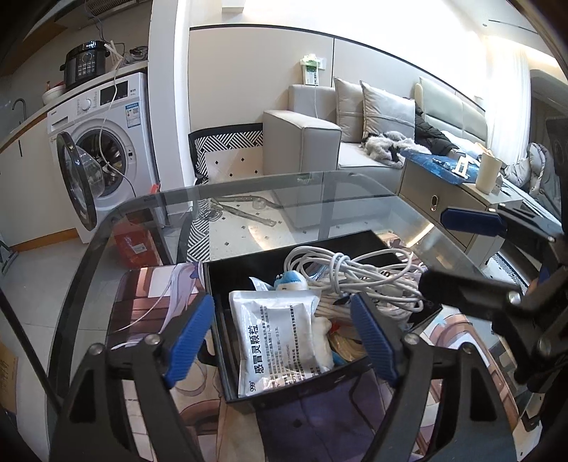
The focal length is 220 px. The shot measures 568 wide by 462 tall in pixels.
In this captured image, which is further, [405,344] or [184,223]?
[184,223]

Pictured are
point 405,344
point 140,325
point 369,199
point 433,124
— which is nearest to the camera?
point 405,344

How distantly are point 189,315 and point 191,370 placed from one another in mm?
127

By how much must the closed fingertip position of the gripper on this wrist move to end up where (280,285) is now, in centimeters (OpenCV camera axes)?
(-0.2, 0.5, 4.0)

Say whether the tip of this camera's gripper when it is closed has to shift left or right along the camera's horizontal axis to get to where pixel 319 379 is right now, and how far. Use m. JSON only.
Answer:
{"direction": "right", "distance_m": 0.022}

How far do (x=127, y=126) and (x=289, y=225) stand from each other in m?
0.897

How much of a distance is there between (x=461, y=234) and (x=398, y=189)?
36.1 cm

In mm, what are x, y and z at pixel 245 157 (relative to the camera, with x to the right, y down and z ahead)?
(-275, -578, 1515)

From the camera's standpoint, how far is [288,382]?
12.3 cm

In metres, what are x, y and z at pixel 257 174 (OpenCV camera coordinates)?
(-0.194, -0.473, 1.622)

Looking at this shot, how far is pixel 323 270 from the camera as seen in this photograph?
8.30 inches

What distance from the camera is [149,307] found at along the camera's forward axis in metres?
0.214

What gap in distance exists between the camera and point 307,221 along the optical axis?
0.401 meters

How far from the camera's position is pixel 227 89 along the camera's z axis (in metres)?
1.188

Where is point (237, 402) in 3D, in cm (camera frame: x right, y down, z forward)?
(-2.6, 9.4, 9.5)

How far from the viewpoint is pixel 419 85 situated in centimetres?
132.3

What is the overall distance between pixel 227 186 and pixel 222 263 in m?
0.347

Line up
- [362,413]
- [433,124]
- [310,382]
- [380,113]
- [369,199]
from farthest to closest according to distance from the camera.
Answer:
[433,124], [380,113], [369,199], [362,413], [310,382]

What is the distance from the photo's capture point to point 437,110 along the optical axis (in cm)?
144.2

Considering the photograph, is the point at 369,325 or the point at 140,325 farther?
the point at 140,325

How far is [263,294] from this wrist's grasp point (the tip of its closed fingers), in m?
0.030

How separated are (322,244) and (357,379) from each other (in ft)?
0.448

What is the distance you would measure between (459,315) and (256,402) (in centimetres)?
27.2

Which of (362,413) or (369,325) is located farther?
(362,413)

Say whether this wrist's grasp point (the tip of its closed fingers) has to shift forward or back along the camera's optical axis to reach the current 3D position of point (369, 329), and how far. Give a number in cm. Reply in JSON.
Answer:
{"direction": "back", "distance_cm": 4.7}

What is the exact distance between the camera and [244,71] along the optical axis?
1.138 metres

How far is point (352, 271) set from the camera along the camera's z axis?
15.6 cm
